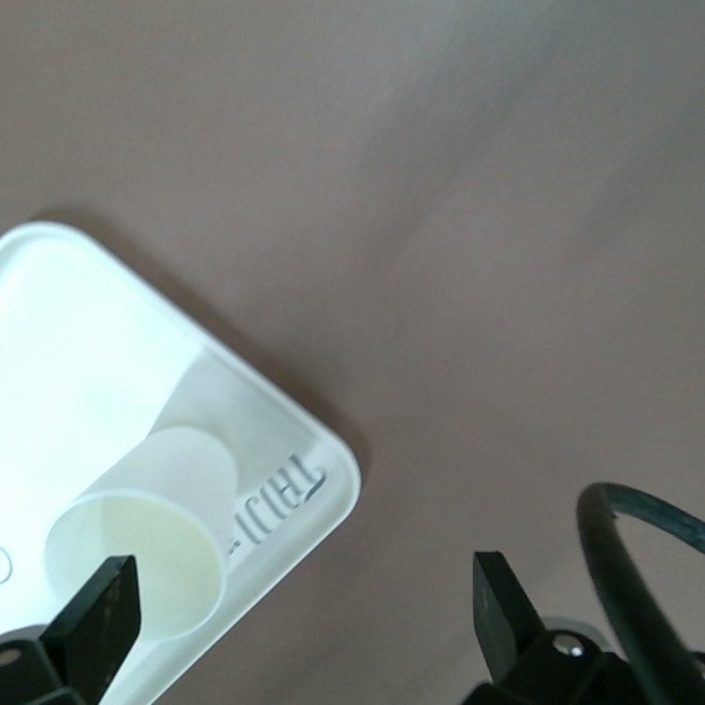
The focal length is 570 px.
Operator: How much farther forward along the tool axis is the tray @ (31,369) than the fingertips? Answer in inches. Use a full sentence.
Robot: The fingertips would draw even with the tray @ (31,369) after a forward move of 5.4 inches.
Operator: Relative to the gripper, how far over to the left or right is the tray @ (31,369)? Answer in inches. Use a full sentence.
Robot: The left/right gap between the gripper fingers and the tray @ (31,369) measures 5.9 inches to the left.
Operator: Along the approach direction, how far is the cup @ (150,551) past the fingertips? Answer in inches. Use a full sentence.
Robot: Along the tool axis, the cup @ (150,551) sits beyond the tool tip by 3.9 inches.
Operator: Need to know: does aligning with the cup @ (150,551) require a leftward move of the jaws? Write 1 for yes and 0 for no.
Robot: 1
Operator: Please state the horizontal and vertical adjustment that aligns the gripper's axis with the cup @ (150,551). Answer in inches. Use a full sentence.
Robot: The gripper should go 3.1 inches to the left and 1.8 inches down.
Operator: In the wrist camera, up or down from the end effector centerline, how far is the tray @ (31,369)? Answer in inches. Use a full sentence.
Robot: For the arm to point straight at the tray @ (31,369), its up/down shift in the gripper's own frame is 1.5 inches up.
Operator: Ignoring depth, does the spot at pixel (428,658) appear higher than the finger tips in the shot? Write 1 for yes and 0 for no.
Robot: 0.
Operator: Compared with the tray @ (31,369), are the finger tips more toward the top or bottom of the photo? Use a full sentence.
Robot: The finger tips are closer to the bottom edge than the tray @ (31,369).
